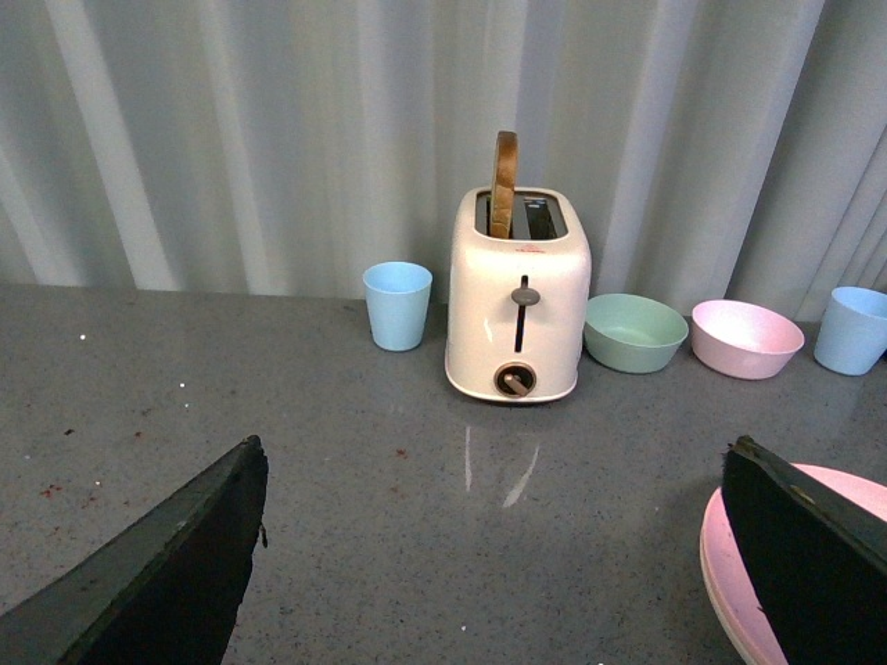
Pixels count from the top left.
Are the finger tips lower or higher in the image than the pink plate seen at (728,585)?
Higher

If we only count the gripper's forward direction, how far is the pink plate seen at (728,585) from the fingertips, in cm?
Approx. 16.6 cm

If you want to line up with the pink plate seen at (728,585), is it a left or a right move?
Right

